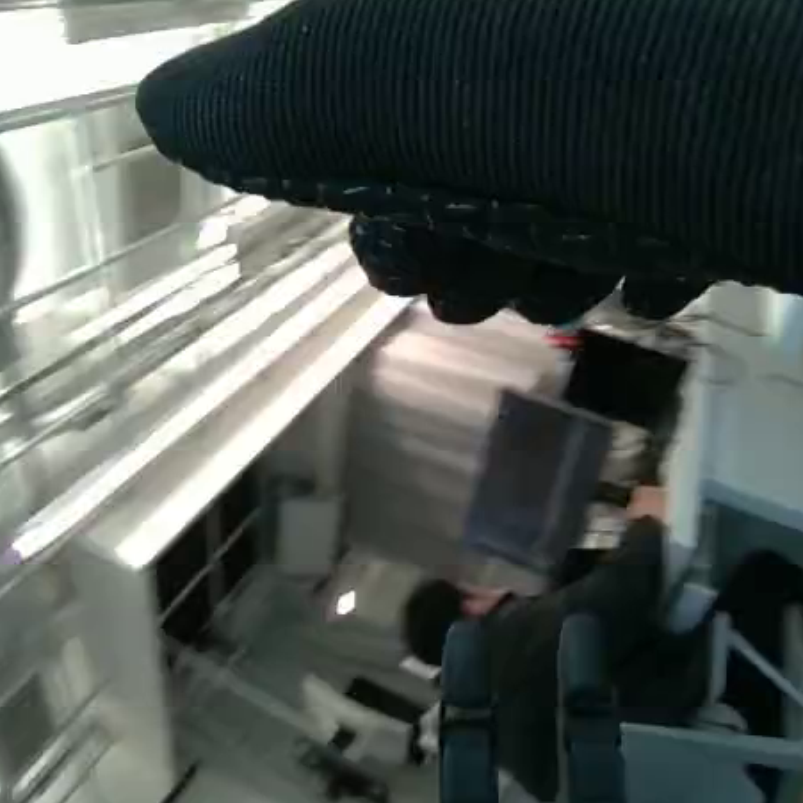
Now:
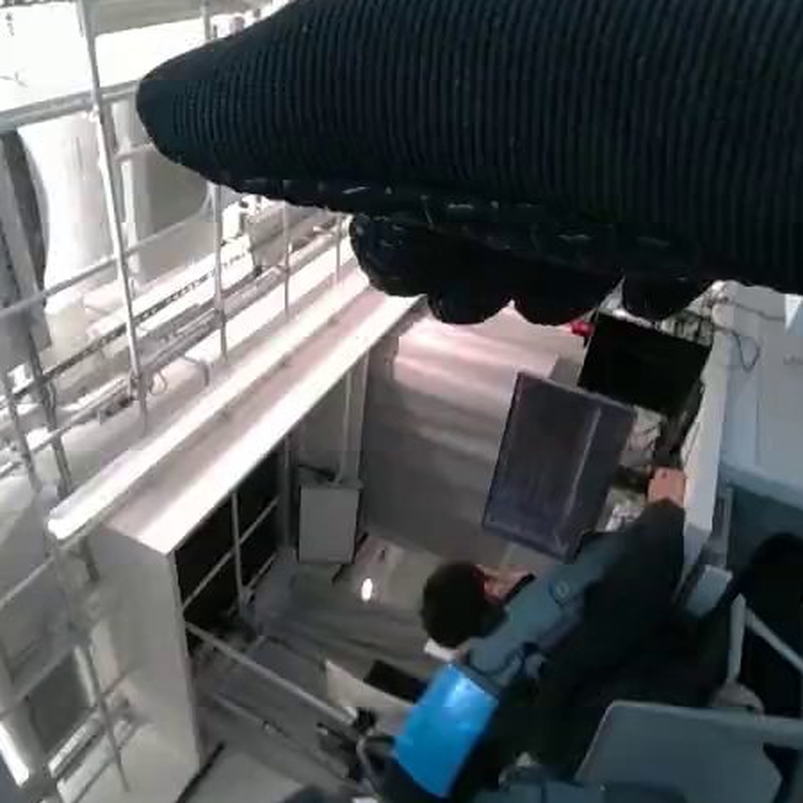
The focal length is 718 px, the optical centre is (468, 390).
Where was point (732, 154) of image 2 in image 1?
on the gripper
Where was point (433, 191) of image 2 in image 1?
on the gripper
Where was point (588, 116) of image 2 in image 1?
on the gripper
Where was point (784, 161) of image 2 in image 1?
on the gripper
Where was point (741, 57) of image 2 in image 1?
on the gripper
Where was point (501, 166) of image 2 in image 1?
on the gripper
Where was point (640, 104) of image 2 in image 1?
on the gripper
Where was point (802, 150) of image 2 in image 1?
on the gripper
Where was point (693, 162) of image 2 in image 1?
on the gripper
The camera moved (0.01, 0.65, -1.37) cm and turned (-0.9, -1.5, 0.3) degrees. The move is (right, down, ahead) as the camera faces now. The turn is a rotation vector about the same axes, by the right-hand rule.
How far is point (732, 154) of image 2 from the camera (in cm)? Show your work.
In image 1: it moves with the camera, so can't triangulate
Depth by eye ≈ 5.7 cm
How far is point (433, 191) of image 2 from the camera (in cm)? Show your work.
In image 1: it moves with the camera, so can't triangulate
Depth by eye ≈ 6.8 cm
